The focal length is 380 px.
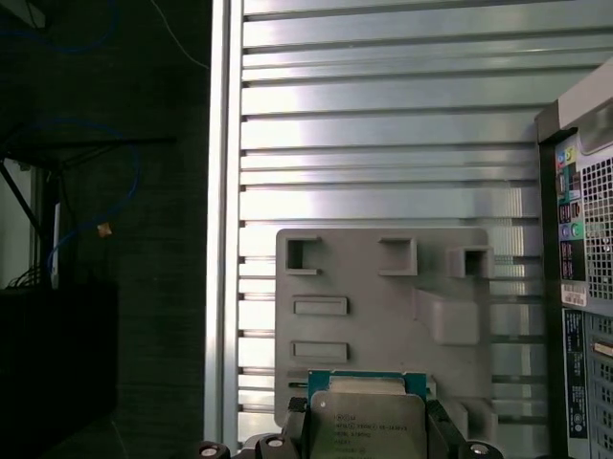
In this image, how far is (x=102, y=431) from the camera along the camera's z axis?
138.8cm

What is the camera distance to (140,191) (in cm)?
140.7

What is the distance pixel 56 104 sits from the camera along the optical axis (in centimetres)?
145.5

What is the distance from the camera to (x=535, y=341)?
14.98 inches

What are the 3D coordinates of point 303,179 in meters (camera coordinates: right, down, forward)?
(-0.004, -0.061, 0.414)

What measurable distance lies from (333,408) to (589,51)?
0.450 m

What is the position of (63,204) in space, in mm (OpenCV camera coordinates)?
(-926, -118, 1429)

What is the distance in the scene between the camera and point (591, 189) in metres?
0.307

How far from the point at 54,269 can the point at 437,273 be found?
1448 mm

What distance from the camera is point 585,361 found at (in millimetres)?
330

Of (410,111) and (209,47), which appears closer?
(410,111)

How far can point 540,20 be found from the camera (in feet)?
1.289

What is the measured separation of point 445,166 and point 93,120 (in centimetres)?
146.5

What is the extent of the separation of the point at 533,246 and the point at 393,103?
0.208m

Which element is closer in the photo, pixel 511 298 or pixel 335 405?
pixel 335 405

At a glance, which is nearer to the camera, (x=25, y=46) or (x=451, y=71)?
(x=451, y=71)

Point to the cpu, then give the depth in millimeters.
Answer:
[369,426], 142 millimeters

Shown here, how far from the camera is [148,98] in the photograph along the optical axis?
4.662 feet
